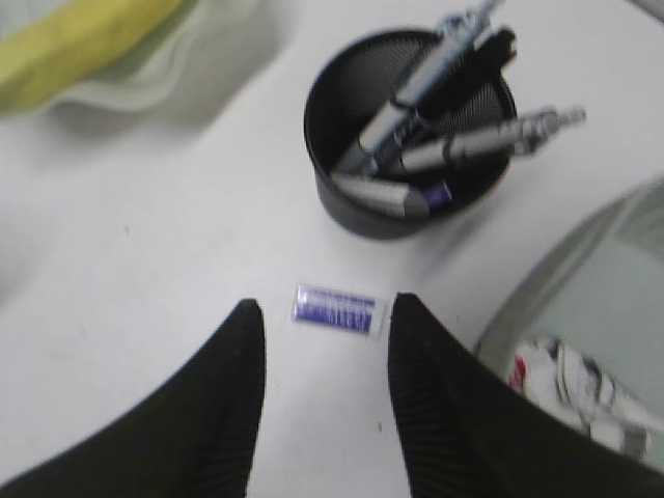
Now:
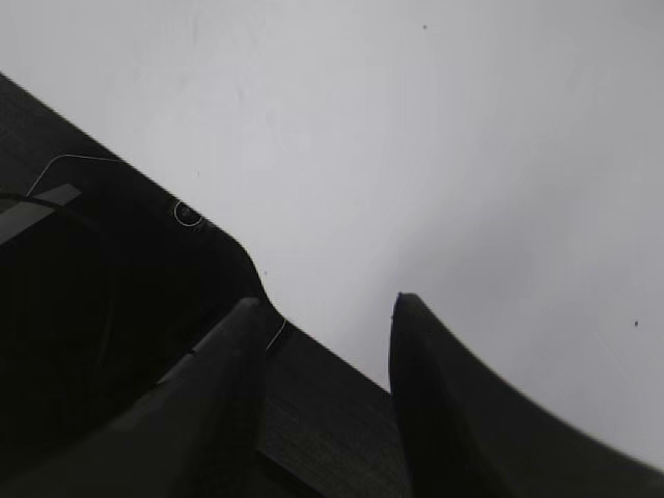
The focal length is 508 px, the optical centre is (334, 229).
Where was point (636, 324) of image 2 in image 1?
out of view
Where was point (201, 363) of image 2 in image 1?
on the gripper
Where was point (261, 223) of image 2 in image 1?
out of view
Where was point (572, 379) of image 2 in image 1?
out of view
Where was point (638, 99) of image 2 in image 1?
out of view
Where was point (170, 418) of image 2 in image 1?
on the gripper
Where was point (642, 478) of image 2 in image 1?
on the gripper
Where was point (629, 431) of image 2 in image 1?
out of view
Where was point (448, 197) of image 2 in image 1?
out of view
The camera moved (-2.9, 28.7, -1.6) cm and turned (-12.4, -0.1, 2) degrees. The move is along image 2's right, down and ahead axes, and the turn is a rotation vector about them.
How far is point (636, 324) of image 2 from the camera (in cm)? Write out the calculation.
In image 1: out of view, so can't triangulate
Depth by eye ≈ 33.4 cm
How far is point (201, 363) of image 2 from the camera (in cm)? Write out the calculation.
In image 1: it moves with the camera, so can't triangulate
Depth by eye ≈ 8.9 cm
